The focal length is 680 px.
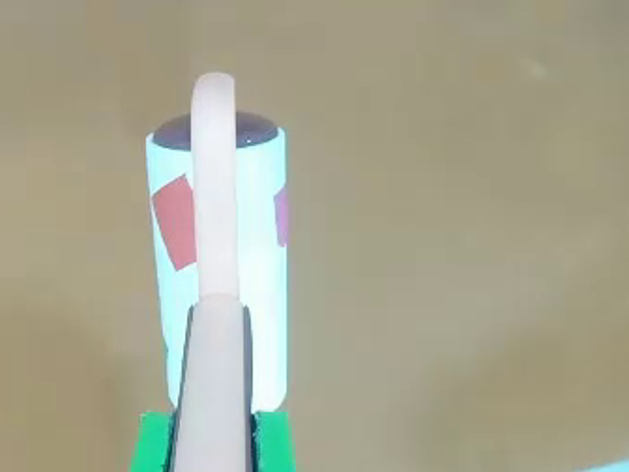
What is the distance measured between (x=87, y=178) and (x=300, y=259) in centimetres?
16.1

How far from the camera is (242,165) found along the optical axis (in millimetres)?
172

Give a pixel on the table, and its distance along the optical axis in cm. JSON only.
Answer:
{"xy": [489, 115], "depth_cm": 52.7}

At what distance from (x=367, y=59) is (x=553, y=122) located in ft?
0.593

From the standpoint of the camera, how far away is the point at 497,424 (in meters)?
0.584

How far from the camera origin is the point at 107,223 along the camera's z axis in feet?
1.418

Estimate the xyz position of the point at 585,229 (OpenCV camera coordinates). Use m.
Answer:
(0.245, -0.008, 0.584)

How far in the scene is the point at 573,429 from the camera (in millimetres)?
626

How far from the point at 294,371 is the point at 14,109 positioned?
274 mm

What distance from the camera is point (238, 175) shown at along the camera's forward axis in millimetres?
171

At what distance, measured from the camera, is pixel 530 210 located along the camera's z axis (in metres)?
0.556

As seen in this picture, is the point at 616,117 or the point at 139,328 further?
the point at 616,117

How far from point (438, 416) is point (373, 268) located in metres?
0.149

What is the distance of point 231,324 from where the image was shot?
150 millimetres

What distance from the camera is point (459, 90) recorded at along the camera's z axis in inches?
20.23

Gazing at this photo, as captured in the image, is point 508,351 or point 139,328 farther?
point 508,351

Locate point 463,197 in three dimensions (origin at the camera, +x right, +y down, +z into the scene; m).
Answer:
(0.118, -0.031, 0.529)
